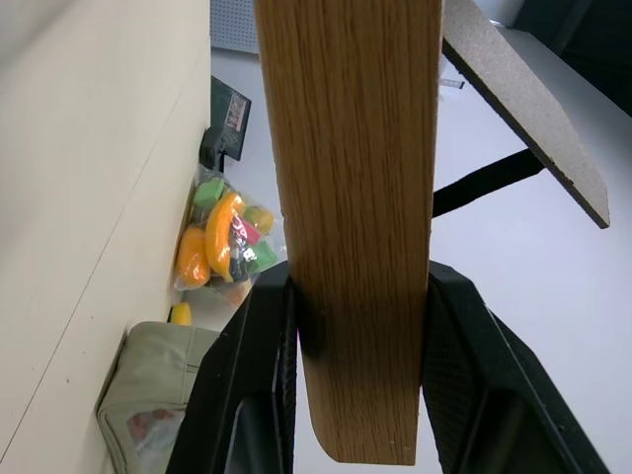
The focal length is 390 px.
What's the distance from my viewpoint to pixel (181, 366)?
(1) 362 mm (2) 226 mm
(1) 362 mm
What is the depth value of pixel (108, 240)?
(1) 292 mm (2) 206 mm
(1) 292 mm
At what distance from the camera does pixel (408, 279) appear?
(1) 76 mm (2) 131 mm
(1) 76 mm
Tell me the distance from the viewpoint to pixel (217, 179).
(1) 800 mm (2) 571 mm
(2) 571 mm
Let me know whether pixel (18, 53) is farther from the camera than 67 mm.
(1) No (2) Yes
(2) Yes
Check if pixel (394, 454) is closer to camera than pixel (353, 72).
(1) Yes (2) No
(2) No
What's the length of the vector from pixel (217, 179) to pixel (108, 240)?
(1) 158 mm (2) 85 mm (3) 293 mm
(3) 293 mm
